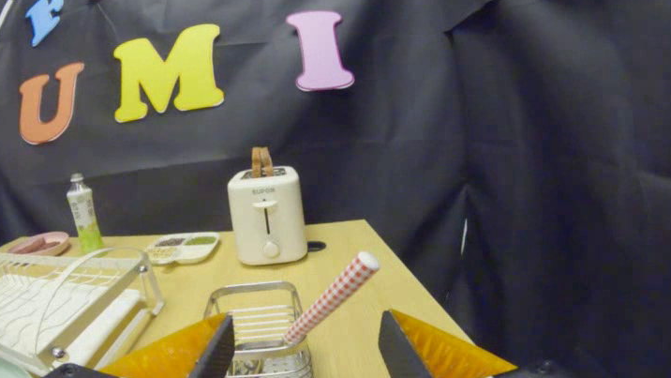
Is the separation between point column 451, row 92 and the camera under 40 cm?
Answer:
nope
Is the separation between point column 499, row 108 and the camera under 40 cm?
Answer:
nope
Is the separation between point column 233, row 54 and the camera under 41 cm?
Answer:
nope
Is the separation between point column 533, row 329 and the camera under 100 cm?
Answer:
yep
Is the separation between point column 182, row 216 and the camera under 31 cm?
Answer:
nope
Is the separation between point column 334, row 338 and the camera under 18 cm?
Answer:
nope
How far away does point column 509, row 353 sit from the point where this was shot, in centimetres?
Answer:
57.6
